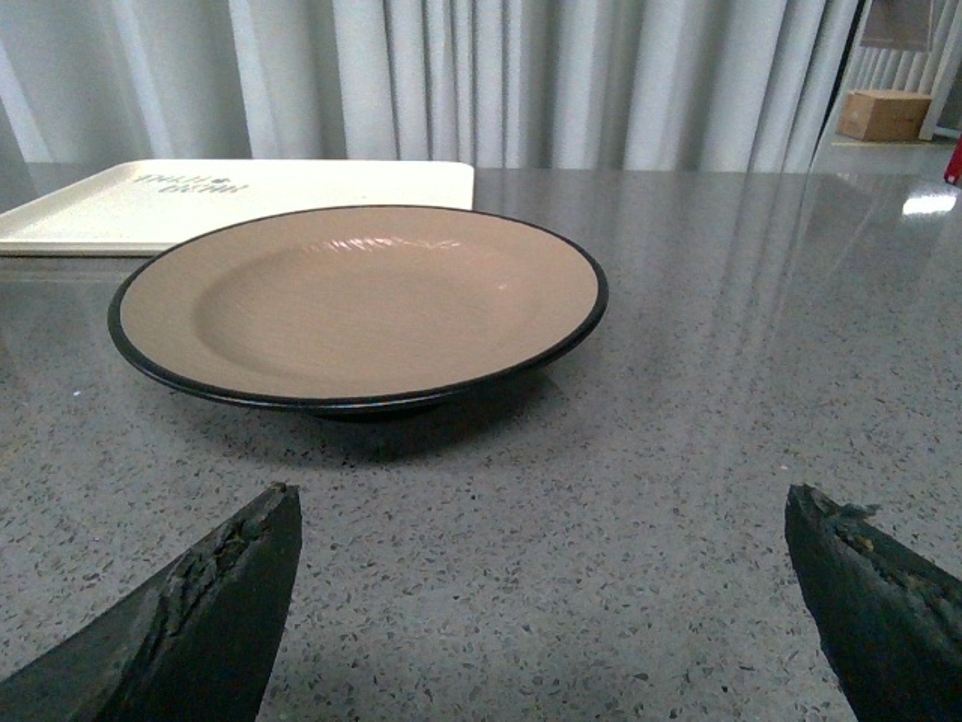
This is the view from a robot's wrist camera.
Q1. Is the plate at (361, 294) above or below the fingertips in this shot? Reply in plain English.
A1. The plate at (361, 294) appears above the fingertips in the shot.

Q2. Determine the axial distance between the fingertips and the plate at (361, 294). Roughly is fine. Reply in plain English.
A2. Ignoring sideways offset, the plate at (361, 294) is ahead of the fingertips along the gripper's axis by 9 in.

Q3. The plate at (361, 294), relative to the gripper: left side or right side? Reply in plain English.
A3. To center on the plate at (361, 294), the arm must translate left.

